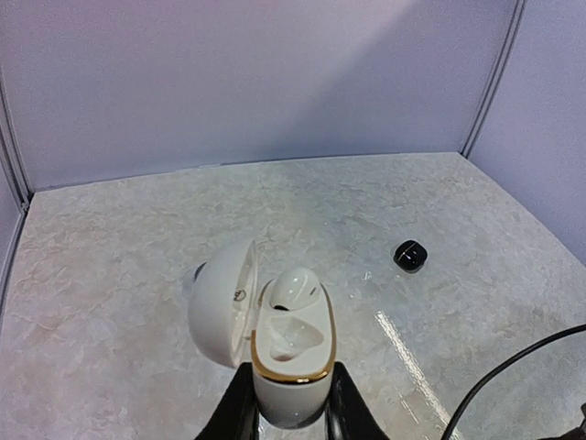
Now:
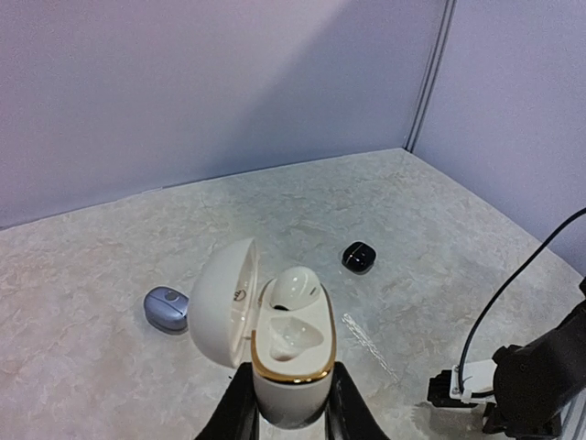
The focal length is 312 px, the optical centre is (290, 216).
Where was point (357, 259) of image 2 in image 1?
[409, 257]
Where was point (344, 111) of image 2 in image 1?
[407, 109]
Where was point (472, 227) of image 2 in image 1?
[519, 241]
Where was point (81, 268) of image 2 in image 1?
[133, 234]
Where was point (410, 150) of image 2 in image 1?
[466, 156]
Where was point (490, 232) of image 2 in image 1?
[537, 248]
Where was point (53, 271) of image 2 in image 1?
[103, 234]
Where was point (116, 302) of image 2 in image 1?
[166, 271]
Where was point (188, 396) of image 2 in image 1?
[228, 372]
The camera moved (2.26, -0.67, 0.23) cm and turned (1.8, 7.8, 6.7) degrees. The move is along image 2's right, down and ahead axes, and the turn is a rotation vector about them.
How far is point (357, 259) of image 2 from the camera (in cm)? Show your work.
Match in image 1: (409, 257)
Lens distortion: too large to triangulate
Estimated depth: about 45.8 cm
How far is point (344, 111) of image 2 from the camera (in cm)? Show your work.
Match in image 1: (407, 109)
Lens distortion: too large to triangulate
Estimated depth: about 74.5 cm
